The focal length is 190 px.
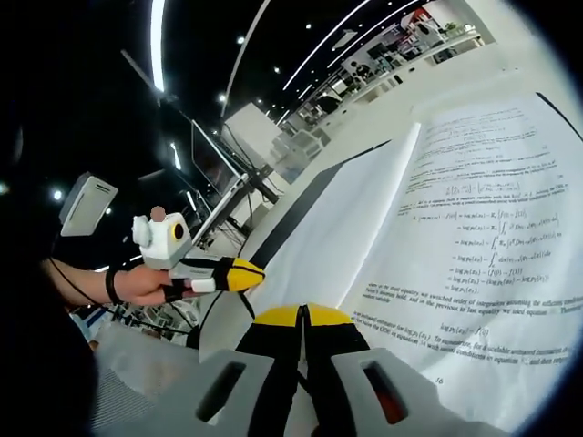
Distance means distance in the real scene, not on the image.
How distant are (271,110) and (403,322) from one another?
5.418 metres

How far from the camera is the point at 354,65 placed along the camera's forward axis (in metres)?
3.537

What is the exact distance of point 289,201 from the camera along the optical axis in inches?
19.03

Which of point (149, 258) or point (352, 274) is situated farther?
point (149, 258)

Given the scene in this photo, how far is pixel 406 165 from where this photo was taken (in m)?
0.167

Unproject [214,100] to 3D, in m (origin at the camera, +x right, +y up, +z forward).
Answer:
(-1.806, 2.629, 3.239)

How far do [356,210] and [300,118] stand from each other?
4945 millimetres

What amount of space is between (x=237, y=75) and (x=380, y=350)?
4.548 metres

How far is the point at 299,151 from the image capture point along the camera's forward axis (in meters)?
3.438

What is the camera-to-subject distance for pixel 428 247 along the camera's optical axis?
9.1 cm

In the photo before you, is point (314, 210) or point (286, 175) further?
point (286, 175)

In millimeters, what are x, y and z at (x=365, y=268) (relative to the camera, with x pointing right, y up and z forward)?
(45, -31, 122)

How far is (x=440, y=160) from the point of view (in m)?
0.126

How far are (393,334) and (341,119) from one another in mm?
2707

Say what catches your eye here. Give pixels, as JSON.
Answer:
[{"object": "printed page", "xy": [492, 228]}]

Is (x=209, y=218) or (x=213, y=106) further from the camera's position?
(x=213, y=106)

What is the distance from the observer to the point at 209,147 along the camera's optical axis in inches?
19.96

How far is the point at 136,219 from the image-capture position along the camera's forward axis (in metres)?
0.189
